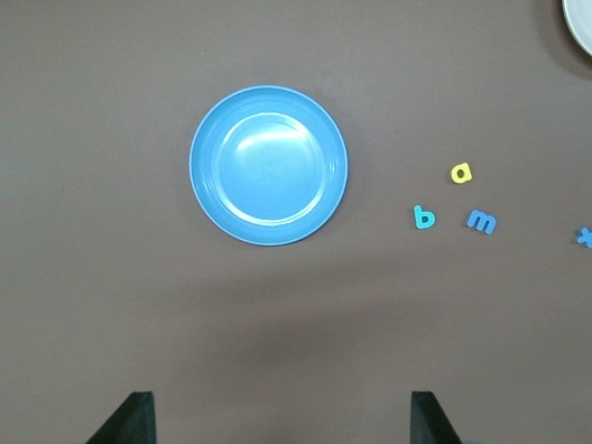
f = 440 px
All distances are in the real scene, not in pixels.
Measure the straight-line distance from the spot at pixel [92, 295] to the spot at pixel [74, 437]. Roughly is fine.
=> 214 millimeters
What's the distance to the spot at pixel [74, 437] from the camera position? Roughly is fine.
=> 616 millimeters
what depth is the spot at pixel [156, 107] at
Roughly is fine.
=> 565 millimeters
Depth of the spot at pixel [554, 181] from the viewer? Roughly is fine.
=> 570 millimeters
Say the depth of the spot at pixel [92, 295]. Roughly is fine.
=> 593 millimeters
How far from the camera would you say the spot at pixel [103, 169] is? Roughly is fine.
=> 575 millimeters
